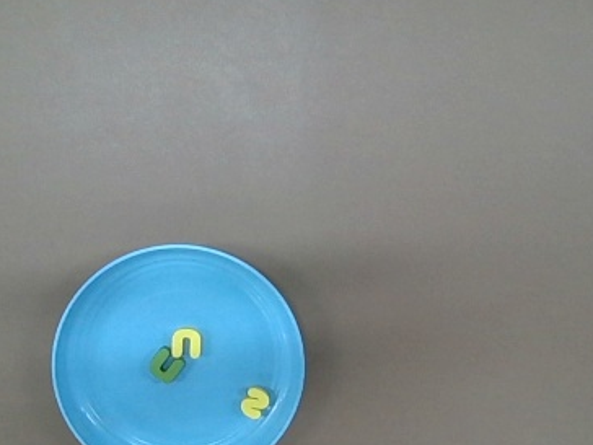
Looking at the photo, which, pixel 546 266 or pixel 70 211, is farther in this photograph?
pixel 546 266

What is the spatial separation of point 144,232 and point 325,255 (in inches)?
5.78

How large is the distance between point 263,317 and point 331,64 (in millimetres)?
208

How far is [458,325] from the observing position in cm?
53.7

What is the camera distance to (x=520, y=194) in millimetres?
533

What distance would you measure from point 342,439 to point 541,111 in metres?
0.316

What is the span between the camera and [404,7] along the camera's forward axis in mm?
506

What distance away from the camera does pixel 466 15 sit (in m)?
0.513

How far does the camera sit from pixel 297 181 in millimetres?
509

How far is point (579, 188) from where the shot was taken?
1.766 feet

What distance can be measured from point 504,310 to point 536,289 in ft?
0.107

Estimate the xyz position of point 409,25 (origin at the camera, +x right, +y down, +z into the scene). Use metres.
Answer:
(0.088, -0.154, 0.508)

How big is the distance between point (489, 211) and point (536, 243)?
5.0 centimetres

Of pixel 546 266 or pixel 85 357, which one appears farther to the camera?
pixel 546 266

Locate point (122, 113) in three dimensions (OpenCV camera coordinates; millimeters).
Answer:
(-135, -85, 486)

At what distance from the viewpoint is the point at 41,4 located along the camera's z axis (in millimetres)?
471

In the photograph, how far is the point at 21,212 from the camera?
1.586 feet

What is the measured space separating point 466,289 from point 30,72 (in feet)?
1.280

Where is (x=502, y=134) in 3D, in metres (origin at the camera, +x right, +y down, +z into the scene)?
(0.165, -0.071, 0.526)

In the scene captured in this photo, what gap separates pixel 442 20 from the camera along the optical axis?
511 mm

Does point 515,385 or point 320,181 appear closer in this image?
point 320,181
